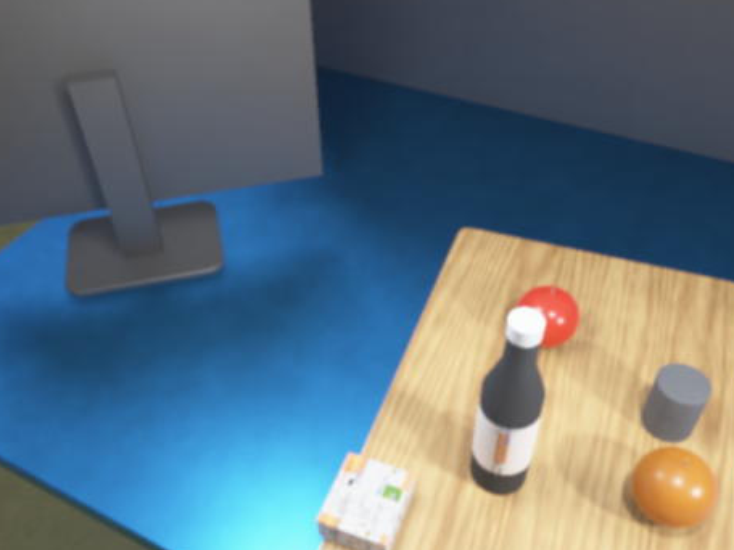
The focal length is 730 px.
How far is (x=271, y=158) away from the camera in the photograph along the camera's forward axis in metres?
1.019

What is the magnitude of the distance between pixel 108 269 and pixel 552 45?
79.3 centimetres

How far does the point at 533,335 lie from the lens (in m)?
0.614

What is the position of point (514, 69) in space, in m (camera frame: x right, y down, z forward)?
(0.256, -0.355, 1.288)

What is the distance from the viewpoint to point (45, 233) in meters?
1.100

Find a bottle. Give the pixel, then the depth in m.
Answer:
(509, 409), 0.662 m

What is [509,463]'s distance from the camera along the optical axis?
0.716m

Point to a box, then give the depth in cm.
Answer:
(366, 505), 71.6 cm

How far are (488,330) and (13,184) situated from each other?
25.30 inches

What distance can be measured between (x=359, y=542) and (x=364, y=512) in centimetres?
2.9

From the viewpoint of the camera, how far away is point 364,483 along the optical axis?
0.735m

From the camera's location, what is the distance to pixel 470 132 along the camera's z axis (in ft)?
4.218

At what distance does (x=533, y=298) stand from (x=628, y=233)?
280 mm

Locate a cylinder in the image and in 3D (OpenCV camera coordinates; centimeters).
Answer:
[675,402], at (31.9, 13.3, 75.8)

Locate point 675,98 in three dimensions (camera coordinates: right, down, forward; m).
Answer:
(0.492, -0.280, 1.186)

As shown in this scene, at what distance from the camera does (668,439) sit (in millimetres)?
796

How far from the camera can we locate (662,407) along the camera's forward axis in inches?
30.48

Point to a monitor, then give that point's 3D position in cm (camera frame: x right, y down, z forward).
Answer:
[84,89], at (-33.2, -21.8, 86.4)
